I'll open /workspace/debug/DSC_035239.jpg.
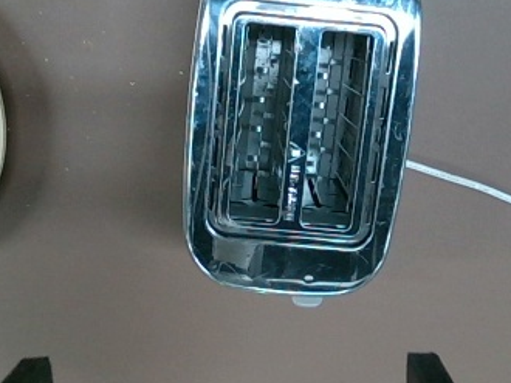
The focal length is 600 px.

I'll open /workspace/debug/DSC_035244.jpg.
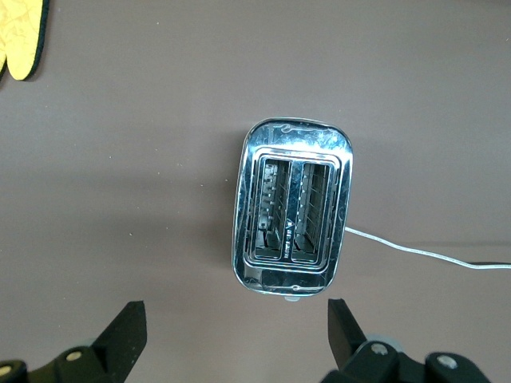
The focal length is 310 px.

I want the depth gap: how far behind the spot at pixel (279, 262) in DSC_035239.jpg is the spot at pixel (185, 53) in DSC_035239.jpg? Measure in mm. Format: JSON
{"result_mm": 136}

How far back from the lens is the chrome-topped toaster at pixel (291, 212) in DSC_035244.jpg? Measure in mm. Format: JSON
{"result_mm": 426}

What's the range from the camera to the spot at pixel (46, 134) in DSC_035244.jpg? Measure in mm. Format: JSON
{"result_mm": 577}

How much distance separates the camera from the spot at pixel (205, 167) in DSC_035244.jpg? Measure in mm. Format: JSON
{"result_mm": 592}

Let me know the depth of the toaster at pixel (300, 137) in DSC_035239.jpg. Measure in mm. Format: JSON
{"result_mm": 414}

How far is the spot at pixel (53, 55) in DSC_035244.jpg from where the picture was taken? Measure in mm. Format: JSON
{"result_mm": 559}

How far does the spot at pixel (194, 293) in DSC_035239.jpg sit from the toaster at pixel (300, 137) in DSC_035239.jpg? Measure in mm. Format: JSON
{"result_mm": 286}

